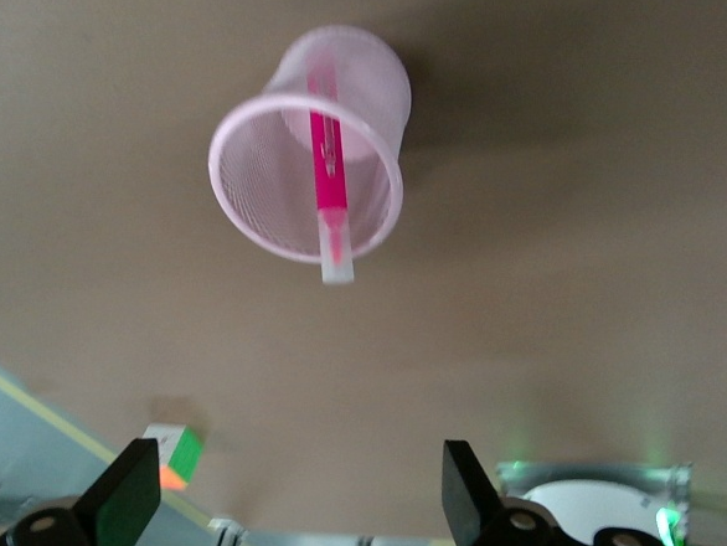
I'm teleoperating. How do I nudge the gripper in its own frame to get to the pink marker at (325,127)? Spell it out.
One centimetre right, then twelve centimetres up, then eight centimetres forward.
